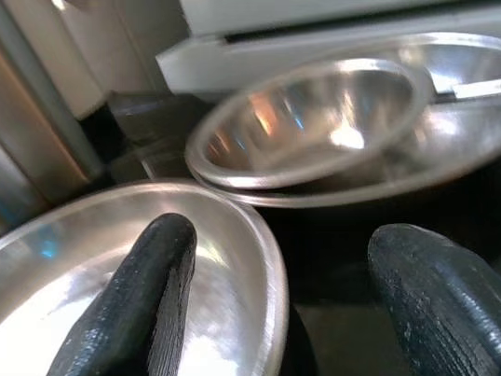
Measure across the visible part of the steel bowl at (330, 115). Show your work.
True span ≈ 12.2 cm
Edge pixels: (187, 163), (430, 82)
Span in the image = sqrt((430 - 187)^2 + (163 - 82)^2) = 256 px
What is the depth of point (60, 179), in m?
0.296
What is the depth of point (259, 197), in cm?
15.9
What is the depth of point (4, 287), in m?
0.200
